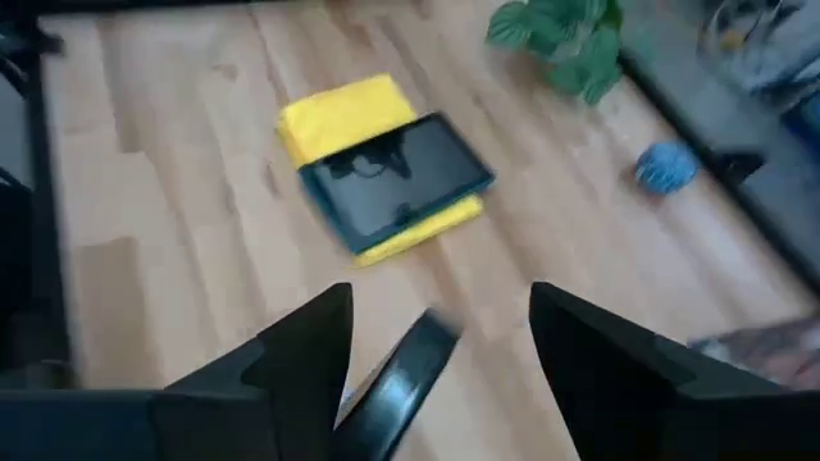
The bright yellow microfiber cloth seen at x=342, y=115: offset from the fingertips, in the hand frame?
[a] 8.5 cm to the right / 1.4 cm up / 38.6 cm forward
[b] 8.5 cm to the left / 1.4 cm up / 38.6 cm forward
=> b
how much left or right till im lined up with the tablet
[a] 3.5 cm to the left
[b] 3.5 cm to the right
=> a
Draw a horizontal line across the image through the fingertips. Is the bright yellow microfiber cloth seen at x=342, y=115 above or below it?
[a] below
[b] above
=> b
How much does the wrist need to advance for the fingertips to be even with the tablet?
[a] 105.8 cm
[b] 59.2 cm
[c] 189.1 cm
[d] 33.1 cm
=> d
